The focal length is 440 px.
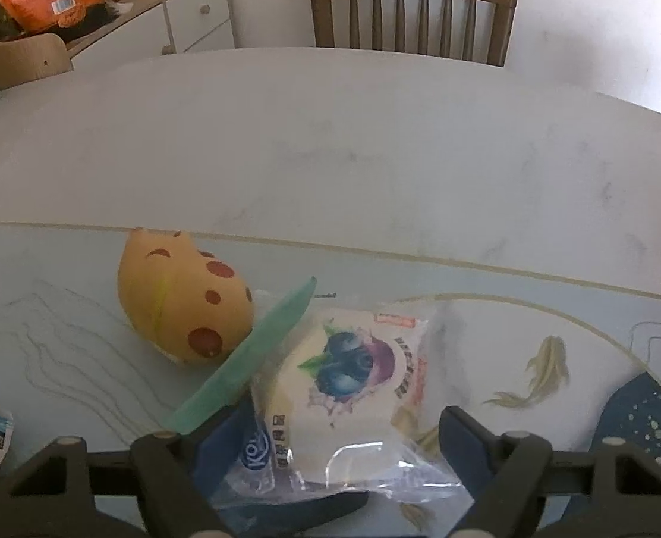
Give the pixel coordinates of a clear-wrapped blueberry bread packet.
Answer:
[353,381]

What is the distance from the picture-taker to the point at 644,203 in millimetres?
269

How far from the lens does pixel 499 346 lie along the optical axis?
19.7 cm

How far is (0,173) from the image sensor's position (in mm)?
350

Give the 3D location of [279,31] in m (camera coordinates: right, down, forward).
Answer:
(-0.136, -0.626, 1.041)

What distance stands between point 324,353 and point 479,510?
0.283ft

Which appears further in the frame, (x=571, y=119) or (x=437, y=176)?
(x=571, y=119)

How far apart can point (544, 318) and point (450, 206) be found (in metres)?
0.093

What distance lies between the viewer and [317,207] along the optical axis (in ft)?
0.883

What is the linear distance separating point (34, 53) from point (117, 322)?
579 millimetres

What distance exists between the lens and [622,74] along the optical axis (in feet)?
2.875

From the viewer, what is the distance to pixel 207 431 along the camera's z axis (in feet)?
0.331

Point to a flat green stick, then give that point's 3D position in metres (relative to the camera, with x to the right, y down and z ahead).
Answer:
(246, 363), at (-0.028, 0.031, 0.144)

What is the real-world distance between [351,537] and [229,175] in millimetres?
238

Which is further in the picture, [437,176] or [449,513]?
[437,176]

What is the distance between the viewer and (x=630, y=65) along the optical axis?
849 millimetres

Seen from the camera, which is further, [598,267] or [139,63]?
[139,63]

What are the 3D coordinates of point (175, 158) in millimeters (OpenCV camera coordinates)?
(-118, -86, 319)

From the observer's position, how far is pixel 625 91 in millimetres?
908

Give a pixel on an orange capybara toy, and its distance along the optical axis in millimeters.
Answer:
(181, 303), 166 millimeters
